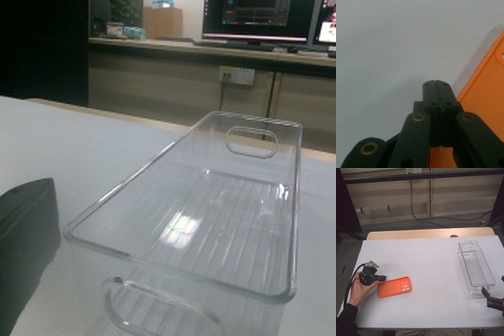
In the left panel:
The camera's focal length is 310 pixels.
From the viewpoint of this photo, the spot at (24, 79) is 152.6 cm away.
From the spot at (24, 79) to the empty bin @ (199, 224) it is 153.2 cm.
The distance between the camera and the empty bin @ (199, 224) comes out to 27.2 cm.
